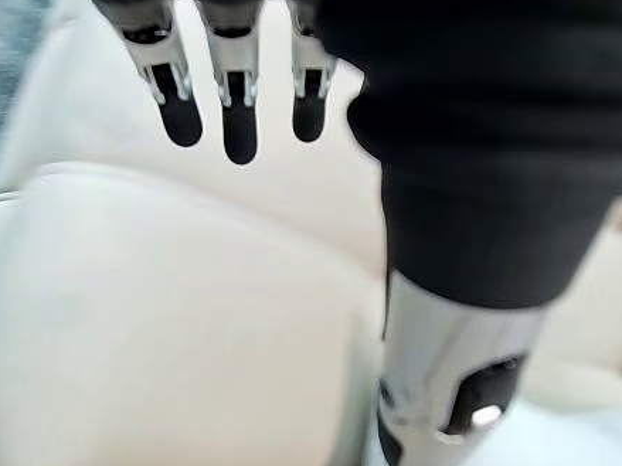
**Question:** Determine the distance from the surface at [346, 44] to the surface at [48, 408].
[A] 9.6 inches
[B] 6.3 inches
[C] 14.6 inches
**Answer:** A

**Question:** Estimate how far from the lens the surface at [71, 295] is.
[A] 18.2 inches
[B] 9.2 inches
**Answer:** B

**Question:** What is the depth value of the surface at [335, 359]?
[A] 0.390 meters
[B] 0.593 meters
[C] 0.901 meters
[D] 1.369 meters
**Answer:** A

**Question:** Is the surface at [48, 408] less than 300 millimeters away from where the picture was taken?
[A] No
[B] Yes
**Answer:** B

